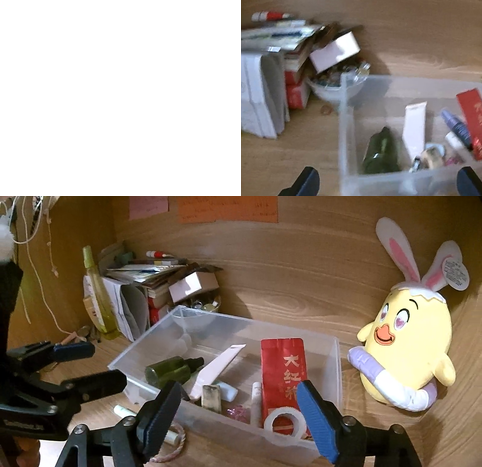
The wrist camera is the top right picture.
Which one is farther, camera-wise: the white tube at (414, 125) or the small box at (265, 63)? Answer: The white tube.
Find which of the green bottle at (380, 152) and point (441, 128) lies farther from the camera. Answer: Point (441, 128).
How much distance separates the camera from the red packet at (478, 121)? No need to be exact. Answer: 0.23 meters.
Estimate how far from the lens the purple spray bottle at (457, 128) is. No need to be exact. Answer: 0.26 meters.
Verify: point (447, 53) has smaller depth from the camera than point (241, 171). Answer: No.
Let me know the depth of point (347, 3). No need to be exact. Answer: 0.31 meters.
How far is the small box at (265, 63) located from the purple spray bottle at (457, 128)? No need to be exact. Answer: 0.28 meters.
Camera-to-point (457, 112) range? No need to be exact. Answer: 0.32 meters.
